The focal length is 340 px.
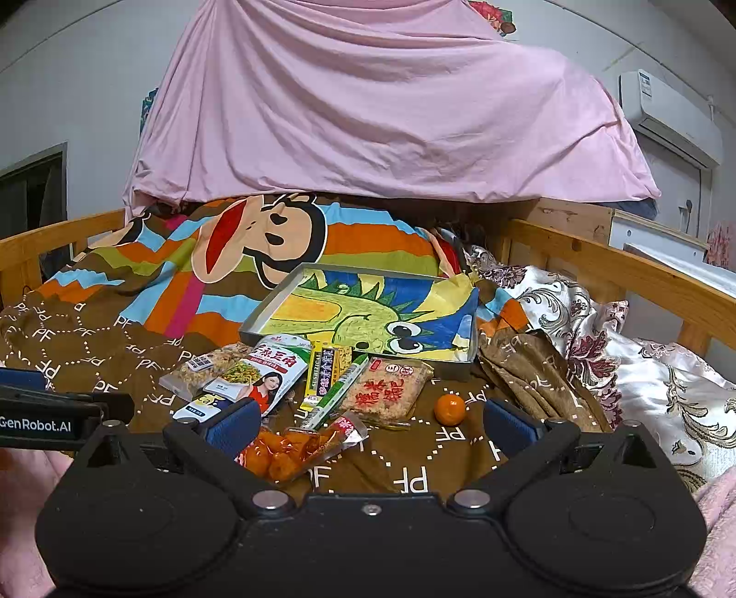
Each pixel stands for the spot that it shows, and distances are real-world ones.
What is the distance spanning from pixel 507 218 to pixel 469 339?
0.505 meters

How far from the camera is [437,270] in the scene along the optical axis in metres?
0.736

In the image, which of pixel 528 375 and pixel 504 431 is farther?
pixel 528 375

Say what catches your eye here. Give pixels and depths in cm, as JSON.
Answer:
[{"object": "floral pillow", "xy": [621, 350], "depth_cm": 31.5}, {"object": "yellow bar", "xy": [324, 370], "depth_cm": 41.5}, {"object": "orange snack bag", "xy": [295, 449], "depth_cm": 28.4}, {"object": "white bean packet", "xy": [262, 373], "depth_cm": 39.3}, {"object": "grey tray", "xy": [258, 315], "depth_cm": 55.8}, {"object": "rice cracker pack", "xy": [387, 389], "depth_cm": 37.6}]

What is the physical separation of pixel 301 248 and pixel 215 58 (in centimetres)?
83.7

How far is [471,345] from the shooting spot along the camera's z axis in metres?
0.492

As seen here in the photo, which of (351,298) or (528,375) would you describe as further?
(351,298)

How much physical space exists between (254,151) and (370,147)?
0.352 m

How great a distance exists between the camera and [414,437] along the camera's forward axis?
1.070ft

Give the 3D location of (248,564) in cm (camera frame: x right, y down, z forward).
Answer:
(-1.8, 3.7, 3.9)

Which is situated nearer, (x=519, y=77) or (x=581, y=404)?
(x=581, y=404)

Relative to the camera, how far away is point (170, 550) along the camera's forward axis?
1.44 inches

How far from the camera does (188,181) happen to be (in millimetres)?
892

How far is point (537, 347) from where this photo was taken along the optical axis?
1.409 ft

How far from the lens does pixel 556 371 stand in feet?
1.224

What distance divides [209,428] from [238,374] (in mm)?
318

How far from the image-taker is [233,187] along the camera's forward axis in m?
0.878

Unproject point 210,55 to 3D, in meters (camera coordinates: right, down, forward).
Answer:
(-0.562, -0.907, 0.835)
